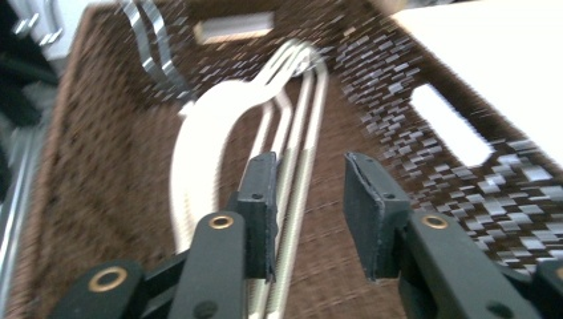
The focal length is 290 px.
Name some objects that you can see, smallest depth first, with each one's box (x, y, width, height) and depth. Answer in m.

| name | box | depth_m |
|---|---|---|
| brown woven basket | [8, 0, 555, 319] | 0.205 |
| white plastic hanger | [248, 45, 80, 274] | 0.221 |

